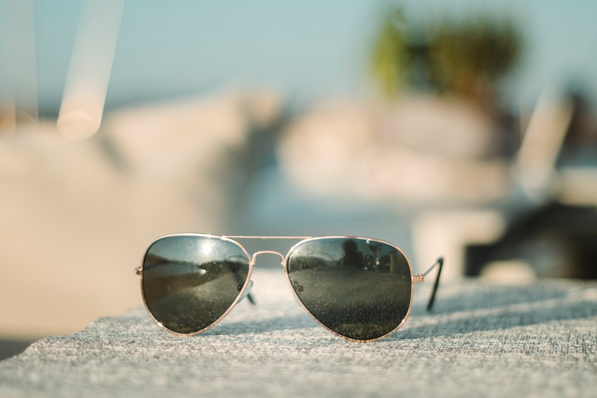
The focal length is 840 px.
Estimate depth: the sunglasses at 310,269. [cm] Roughly is fine. Spell it out.
=> forty-two centimetres
4 centimetres wide hole, the dark tinted lens at 352,284 pass or not
=> no
how wide is the lens rim at 350,237, more than 5 centimetres?
=> yes
longest dimension the gold metal frame at 283,261
[cm] Roughly is fine. Spell it out.
=> fifteen centimetres
Quick question, how long is the sunglasses at 310,269? [cm] Roughly is fine. Spell it out.
=> fifteen centimetres
Camera-to-gold metal frame at 283,261 range? [cm] Roughly is fine. Spell it out.
=> forty-three centimetres
